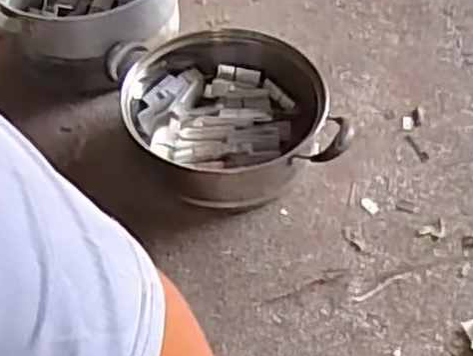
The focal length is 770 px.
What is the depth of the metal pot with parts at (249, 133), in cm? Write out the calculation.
Edges: (168, 40), (274, 200)
Actual size ~ 26.5 cm
Size in the image = sqrt((274 - 168)**2 + (200 - 40)**2) = 192 px
Depth = focal length * actual size / size in the image = 770 * 26.5 / 192 = 106.3 cm
